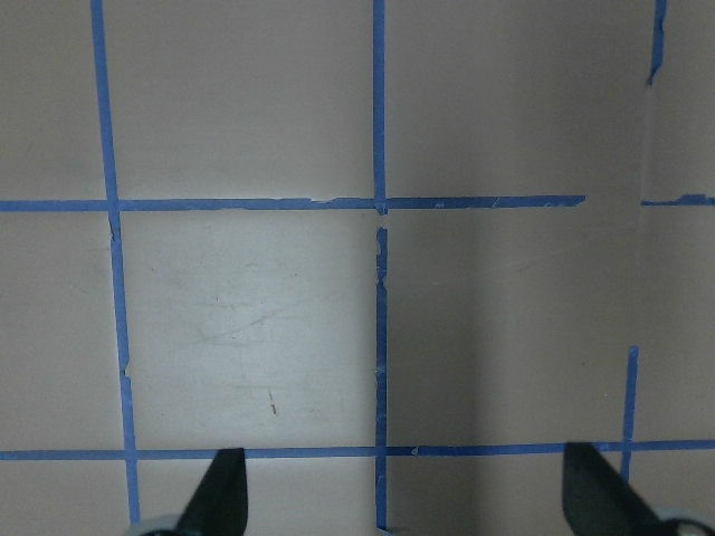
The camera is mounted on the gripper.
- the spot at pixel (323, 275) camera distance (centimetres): 47.5
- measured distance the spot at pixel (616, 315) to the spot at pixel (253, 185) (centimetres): 35.7
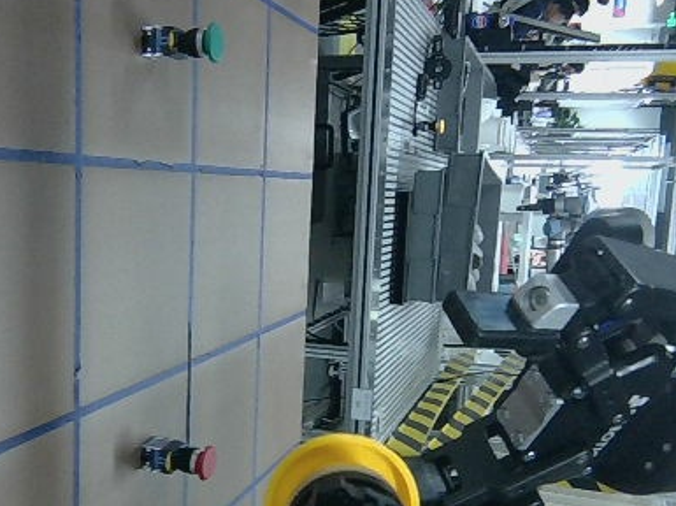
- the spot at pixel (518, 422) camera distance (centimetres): 32.0
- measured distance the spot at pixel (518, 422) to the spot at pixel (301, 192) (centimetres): 106.6
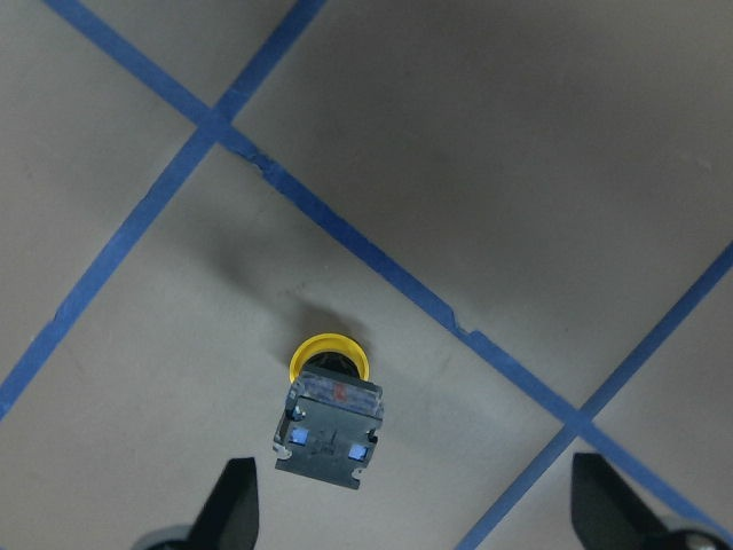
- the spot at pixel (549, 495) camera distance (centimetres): 28.8
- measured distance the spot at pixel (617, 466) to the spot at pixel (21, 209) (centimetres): 32.6
